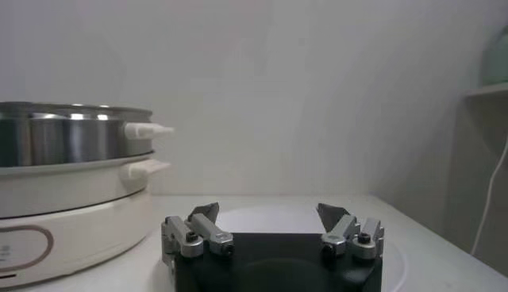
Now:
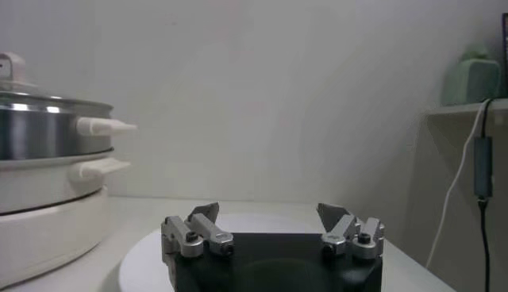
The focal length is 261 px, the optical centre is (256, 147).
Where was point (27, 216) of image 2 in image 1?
[88, 212]
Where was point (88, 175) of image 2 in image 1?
[136, 175]
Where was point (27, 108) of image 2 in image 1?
[82, 117]
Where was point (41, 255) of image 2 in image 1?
[102, 245]
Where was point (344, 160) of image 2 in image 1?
[376, 149]
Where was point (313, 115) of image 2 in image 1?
[340, 105]
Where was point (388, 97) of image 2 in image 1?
[419, 81]
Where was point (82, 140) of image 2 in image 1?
[128, 144]
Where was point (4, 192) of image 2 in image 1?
[70, 191]
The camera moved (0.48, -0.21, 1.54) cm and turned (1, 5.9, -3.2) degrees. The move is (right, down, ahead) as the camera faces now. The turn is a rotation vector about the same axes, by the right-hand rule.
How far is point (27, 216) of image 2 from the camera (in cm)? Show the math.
In image 1: (88, 212)
Lens distortion: small
Corrected for the turn = (88, 212) rotated by (-1, -5.9, 3.2) degrees = (42, 211)
Disparity in x = 42 - 27 = 15 px
Pixels from centre = 42 - 256 = -214 px
Depth = (focal length · move right - pixels from centre · move ahead) / disparity = (261 · 0.48 - (-214) · 1.54) / 15 = (125.28 - (-329.56)) / 15 = 454.84 / 15 = 30.3 cm
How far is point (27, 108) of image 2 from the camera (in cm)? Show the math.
In image 1: (82, 117)
Lens distortion: small
Corrected for the turn = (82, 117) rotated by (-1, -5.9, 3.2) degrees = (43, 108)
Disparity in x = 43 - 27 = 16 px
Pixels from centre = 43 - 256 = -213 px
Depth = (focal length · move right - pixels from centre · move ahead) / disparity = (261 · 0.48 - (-213) · 1.54) / 16 = (125.28 - (-328.02)) / 16 = 453.3 / 16 = 28.3 cm
